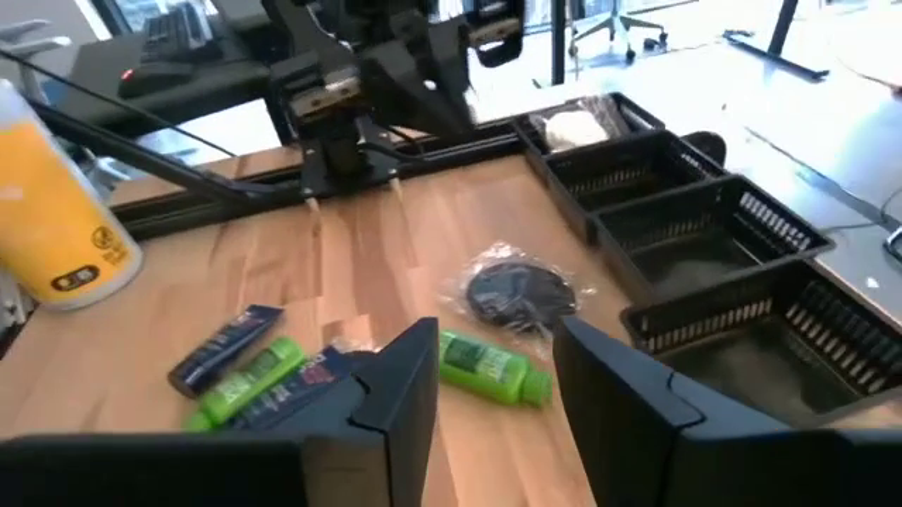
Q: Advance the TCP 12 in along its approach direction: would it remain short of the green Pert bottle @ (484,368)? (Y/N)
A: N
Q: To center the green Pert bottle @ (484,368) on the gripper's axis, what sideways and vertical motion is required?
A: right 0.3 in, then down 5.7 in
